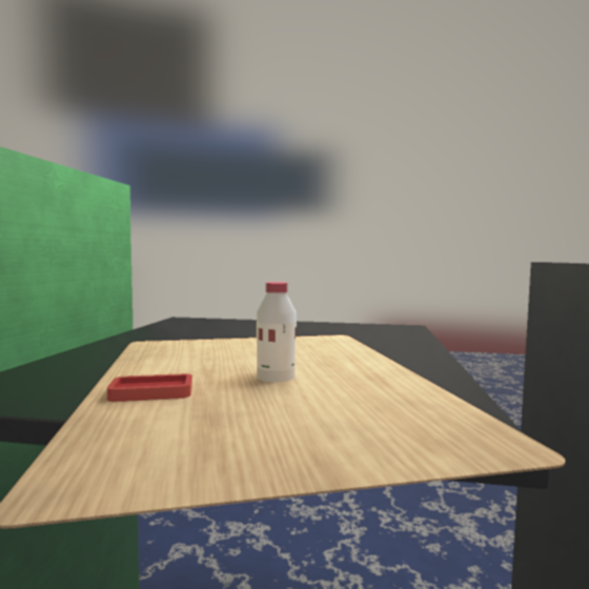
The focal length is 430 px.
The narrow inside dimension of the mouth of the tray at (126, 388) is 4.1 cm.
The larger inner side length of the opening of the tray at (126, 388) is 8.0 cm.
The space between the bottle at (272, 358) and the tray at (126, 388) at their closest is 8.8 cm.
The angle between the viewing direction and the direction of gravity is 85 deg.
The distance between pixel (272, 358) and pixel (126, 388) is 18.0 cm.
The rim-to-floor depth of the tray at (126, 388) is 0.8 cm.
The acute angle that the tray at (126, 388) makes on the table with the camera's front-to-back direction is 79 deg.
